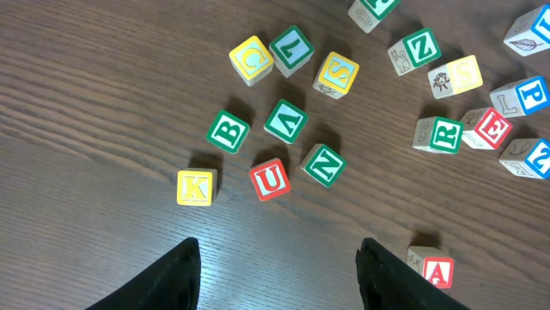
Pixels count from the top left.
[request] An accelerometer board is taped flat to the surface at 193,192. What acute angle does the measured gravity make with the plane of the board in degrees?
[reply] 89
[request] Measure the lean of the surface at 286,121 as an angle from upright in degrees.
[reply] 88
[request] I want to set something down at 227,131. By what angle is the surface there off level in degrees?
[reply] 0
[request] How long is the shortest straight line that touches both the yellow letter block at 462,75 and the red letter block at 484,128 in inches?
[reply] 0.8
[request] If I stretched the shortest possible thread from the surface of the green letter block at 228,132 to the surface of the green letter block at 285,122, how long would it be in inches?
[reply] 0.5
